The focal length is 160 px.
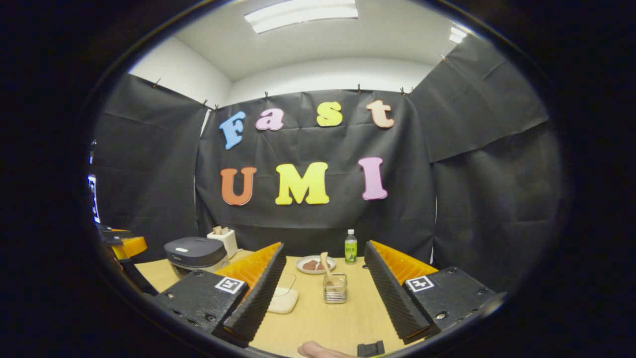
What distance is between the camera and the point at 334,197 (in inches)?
40.42

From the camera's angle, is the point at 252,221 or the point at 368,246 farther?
the point at 252,221

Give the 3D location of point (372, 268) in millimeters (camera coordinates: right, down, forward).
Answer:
(47, 87, 118)

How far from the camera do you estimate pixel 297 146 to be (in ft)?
3.671

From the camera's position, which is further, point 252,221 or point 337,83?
point 337,83

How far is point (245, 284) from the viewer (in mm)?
67

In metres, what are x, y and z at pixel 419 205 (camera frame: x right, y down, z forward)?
(0.686, 0.176, 0.931)

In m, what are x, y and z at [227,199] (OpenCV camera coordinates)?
(-0.700, 0.143, 1.054)

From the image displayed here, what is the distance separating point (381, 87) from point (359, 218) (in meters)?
1.484

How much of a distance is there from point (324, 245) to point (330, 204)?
30.8 cm

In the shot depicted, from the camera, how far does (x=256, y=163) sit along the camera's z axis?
3.604 feet

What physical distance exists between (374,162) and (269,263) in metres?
1.043

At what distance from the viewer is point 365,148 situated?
107.6 cm

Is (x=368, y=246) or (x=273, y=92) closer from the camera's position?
(x=368, y=246)

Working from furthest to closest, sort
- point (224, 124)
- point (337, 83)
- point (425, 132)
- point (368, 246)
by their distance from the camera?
point (337, 83)
point (224, 124)
point (425, 132)
point (368, 246)

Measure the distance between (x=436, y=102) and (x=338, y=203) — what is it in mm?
1111

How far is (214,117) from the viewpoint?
1.205 meters

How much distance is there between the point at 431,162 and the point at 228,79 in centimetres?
288.5

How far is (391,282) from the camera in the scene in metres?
0.075

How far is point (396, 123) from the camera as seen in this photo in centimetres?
106.7

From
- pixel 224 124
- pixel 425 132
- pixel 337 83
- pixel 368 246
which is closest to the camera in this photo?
pixel 368 246

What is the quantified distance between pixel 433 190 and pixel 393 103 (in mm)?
882

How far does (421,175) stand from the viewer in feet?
3.145
